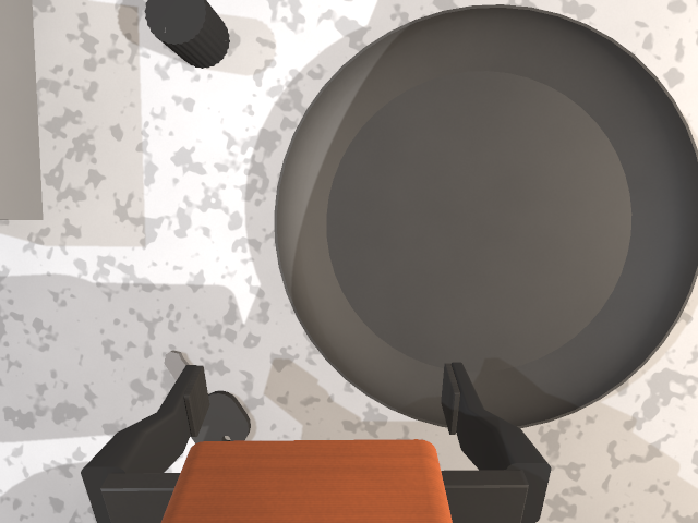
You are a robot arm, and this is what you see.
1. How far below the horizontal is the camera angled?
about 84°
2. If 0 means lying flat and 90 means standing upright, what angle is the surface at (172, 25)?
about 0°
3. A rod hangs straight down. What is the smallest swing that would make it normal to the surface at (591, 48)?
about 51°
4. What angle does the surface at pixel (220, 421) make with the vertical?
about 90°
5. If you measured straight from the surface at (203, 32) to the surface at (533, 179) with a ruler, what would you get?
about 14.4 centimeters
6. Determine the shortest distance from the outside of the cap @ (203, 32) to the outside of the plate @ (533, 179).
about 4.8 centimeters
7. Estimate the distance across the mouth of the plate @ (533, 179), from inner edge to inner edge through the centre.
about 16.4 centimeters
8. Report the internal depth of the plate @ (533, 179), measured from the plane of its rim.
about 1.7 centimeters
